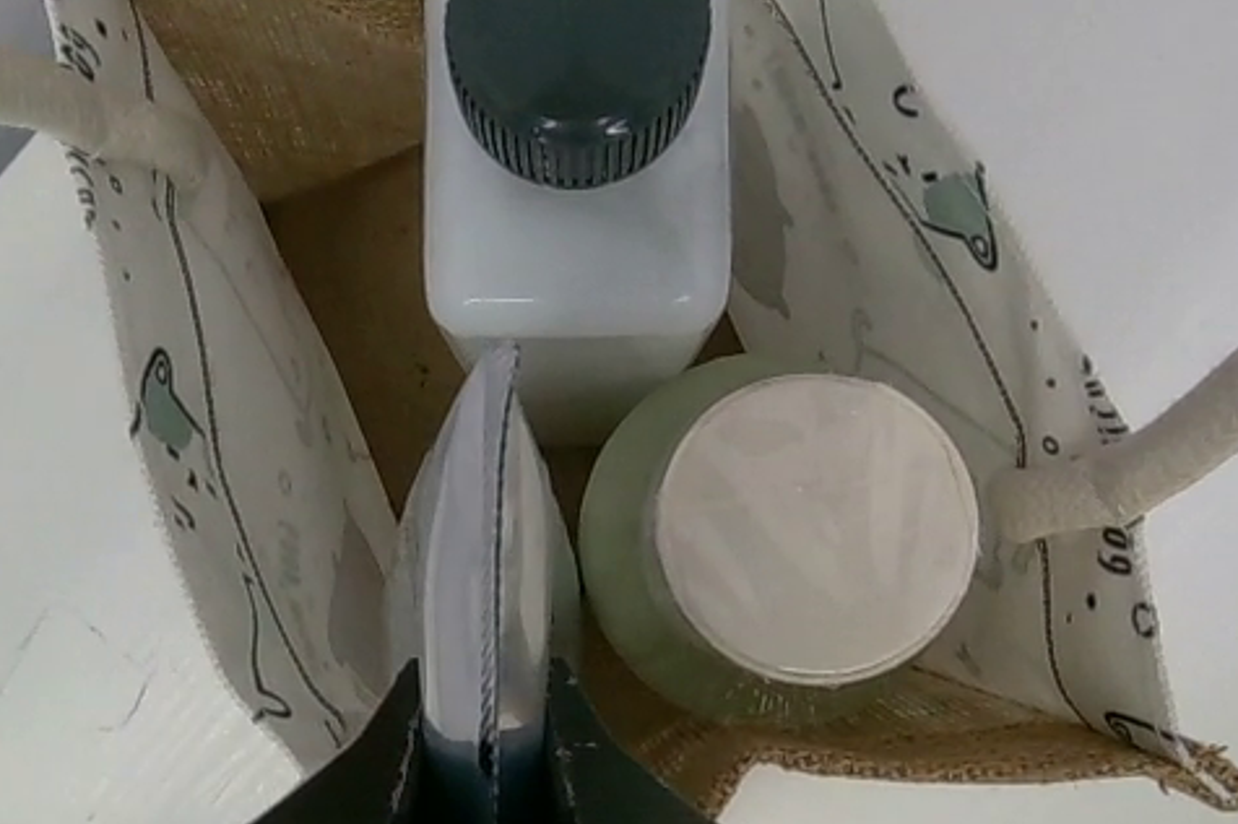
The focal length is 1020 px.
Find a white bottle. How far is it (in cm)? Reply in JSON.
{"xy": [576, 157], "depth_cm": 14.1}
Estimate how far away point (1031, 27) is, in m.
0.303
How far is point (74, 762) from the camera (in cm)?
32.8
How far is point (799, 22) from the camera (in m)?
0.160
